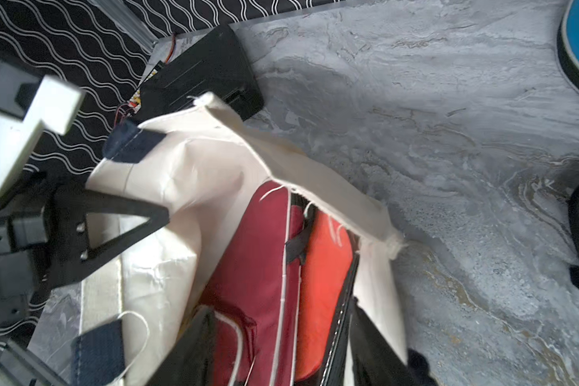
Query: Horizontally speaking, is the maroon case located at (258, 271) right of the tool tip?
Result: Nope
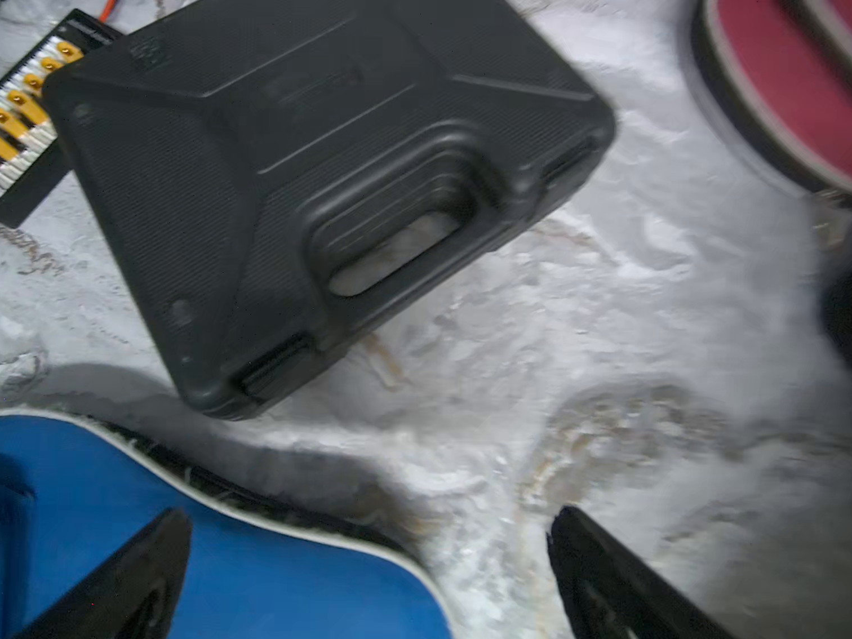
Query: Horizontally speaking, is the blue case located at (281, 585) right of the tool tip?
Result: Nope
